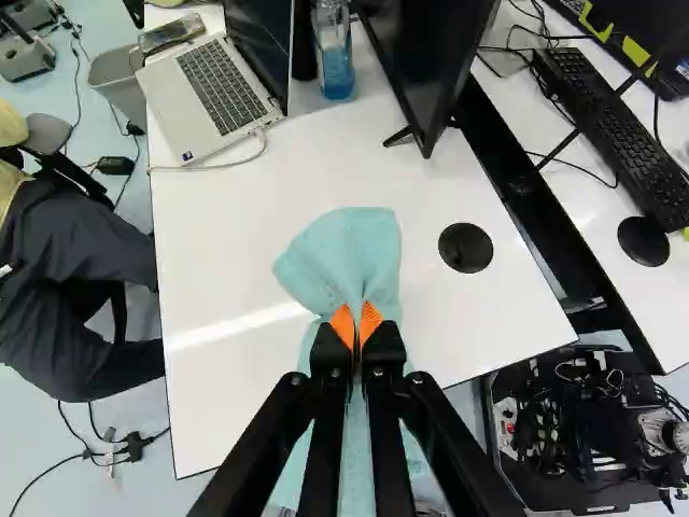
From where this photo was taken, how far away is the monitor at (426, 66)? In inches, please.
13.7
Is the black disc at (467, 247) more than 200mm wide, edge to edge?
No.
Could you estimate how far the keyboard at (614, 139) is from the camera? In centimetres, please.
44.7
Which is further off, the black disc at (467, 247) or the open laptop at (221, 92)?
open laptop
